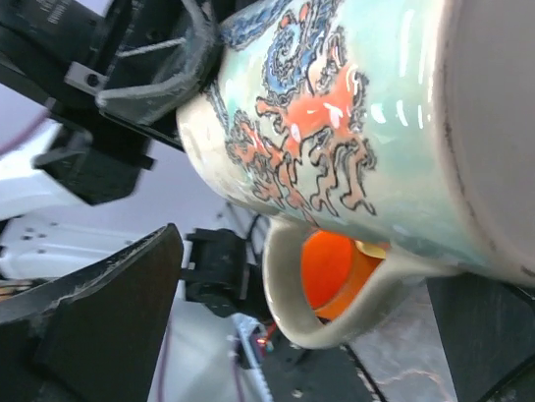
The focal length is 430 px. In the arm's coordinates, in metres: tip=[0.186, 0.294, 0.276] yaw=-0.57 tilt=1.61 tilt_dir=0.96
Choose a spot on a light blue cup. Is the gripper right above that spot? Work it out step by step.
Light blue cup: at (438, 115)
Going straight down, the gripper lands at: (300, 234)
Error right in the picture: about 0.074 m
Error up in the picture: about -0.039 m, after correcting for the viewing angle (in raw pixels, the point is above the landing spot)
Picture right, in the arm's axes = (cos(yaw), sin(yaw)) = (cos(-0.57), sin(-0.57)) = (0.842, -0.540)
Picture up, in the arm's axes = (-sin(yaw), cos(yaw)) = (0.540, 0.842)
Move = error right * picture right + error up * picture up = 0.074 * (0.842, -0.540) + (-0.039) * (0.540, 0.842) = (0.041, -0.073) m
Goal = tip + move = (0.186, 0.294) + (0.041, -0.073) = (0.227, 0.221) m
Distance to move = sqrt(0.041^2 + (-0.073)^2) = 0.084 m
Lined up (within 0.02 m)? 0.084 >= 0.02, so no
